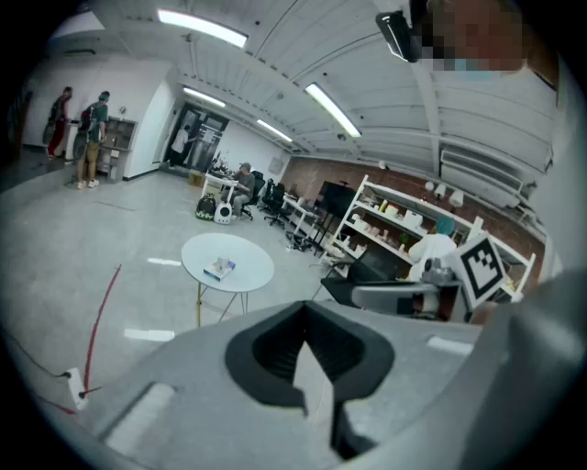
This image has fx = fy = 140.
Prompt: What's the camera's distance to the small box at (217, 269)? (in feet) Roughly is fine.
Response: 2 ft

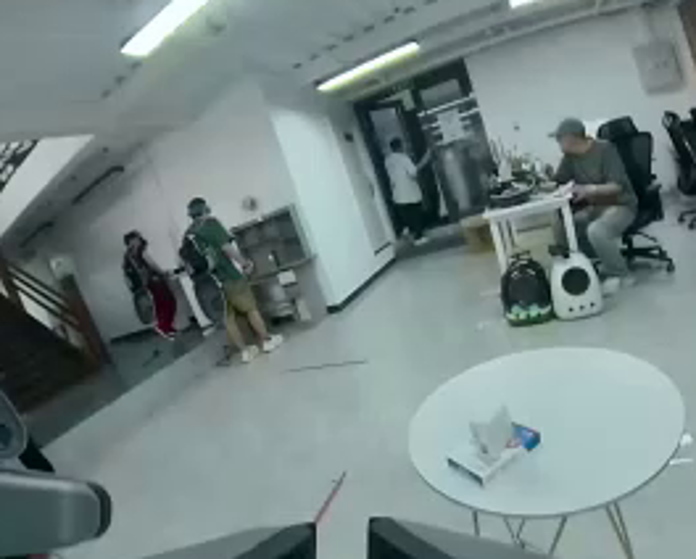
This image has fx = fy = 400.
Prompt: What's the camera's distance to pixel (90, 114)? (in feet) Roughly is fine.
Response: 11 ft

